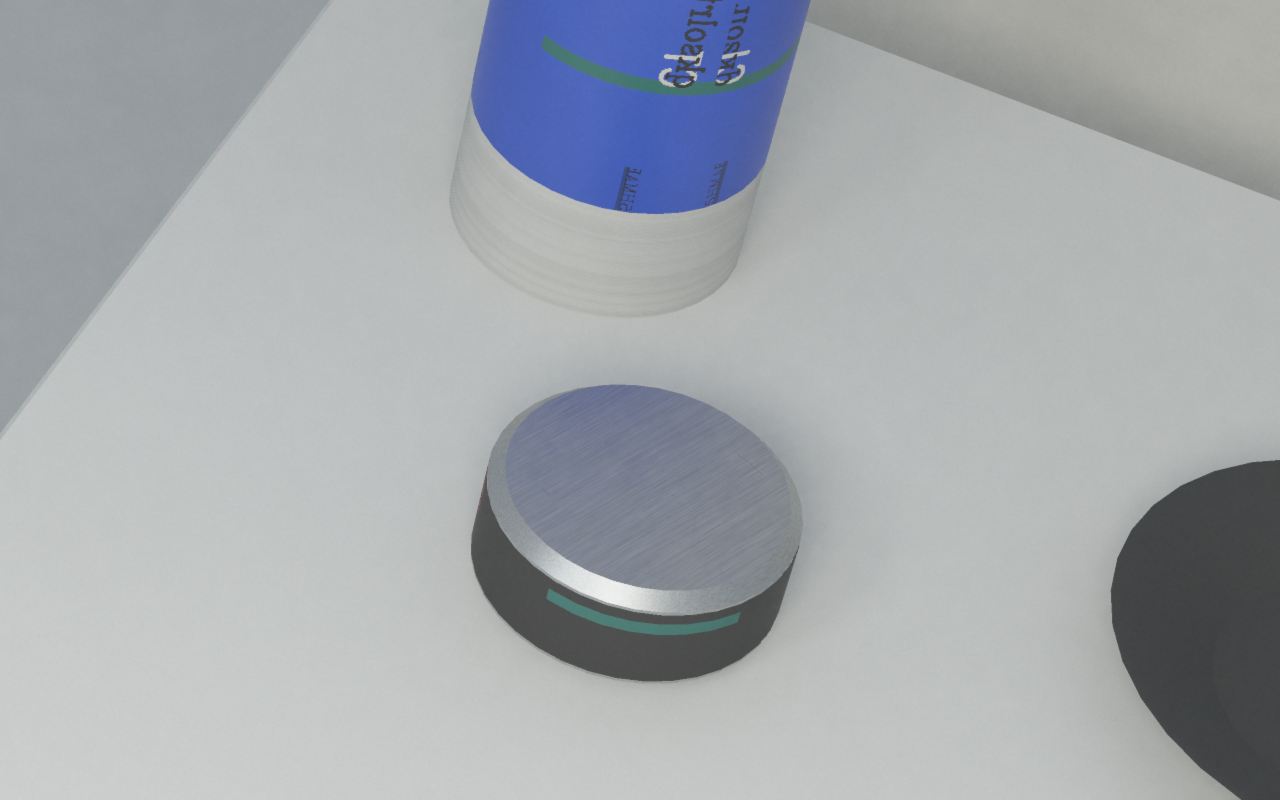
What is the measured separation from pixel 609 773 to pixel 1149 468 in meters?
0.21

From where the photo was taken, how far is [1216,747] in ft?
3.50

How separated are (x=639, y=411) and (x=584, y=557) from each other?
6.0 centimetres

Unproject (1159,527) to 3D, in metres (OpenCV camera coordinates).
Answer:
(0.143, 0.035, 1.116)

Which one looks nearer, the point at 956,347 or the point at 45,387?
the point at 45,387

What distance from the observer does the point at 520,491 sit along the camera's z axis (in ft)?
3.46

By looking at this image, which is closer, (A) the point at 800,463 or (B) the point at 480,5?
(A) the point at 800,463

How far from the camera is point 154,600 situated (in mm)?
1050

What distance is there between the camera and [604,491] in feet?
3.48

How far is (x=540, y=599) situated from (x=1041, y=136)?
29.9 centimetres

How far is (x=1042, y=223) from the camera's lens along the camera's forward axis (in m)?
1.24

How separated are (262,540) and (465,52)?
227mm

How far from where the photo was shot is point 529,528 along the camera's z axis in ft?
3.43

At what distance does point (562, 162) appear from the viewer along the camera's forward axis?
44.56 inches

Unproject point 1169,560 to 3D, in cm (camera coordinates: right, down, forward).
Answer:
(14.6, 4.4, 111.3)

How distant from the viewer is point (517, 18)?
1120mm

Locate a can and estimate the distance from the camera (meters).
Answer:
(635,533), 1.052 meters

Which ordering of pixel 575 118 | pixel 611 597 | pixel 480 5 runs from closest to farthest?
pixel 611 597 → pixel 575 118 → pixel 480 5
